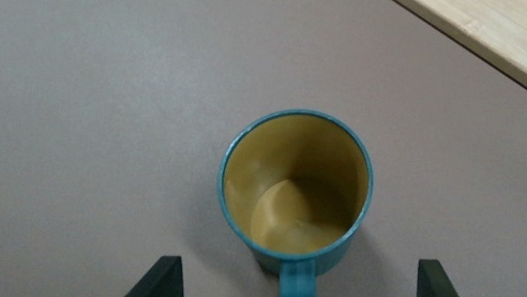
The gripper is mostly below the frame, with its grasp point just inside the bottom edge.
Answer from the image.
Is the closest approach of the TCP's axis to the cup within 40 mm?
Yes.
How far forward must the end effector still travel before its fingertips draw even with the handle located at 298,277? Measure in mm. Just the number.
40
Please report the left/right offset of the handle located at 298,277 from the gripper. Measure in mm. Just the number. Use signs: + is right.
-4
Robot, how far forward along the tool axis is the cup from your fingertips? Measure in mm. Just the number.
152
